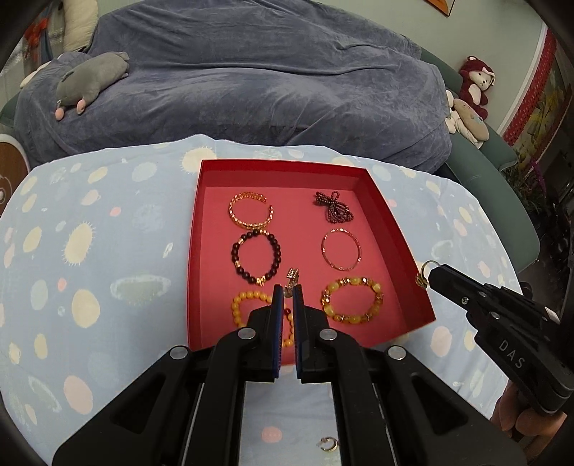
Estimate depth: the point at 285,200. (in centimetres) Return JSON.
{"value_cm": 30.9}
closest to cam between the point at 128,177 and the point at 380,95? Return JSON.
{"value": "point at 128,177"}
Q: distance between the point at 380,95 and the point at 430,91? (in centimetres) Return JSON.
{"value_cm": 40.7}
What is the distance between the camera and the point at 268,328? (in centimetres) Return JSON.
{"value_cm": 8.4}
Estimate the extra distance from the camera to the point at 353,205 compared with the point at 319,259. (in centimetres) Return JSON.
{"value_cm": 6.8}
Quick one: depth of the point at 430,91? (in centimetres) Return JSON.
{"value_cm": 89.2}
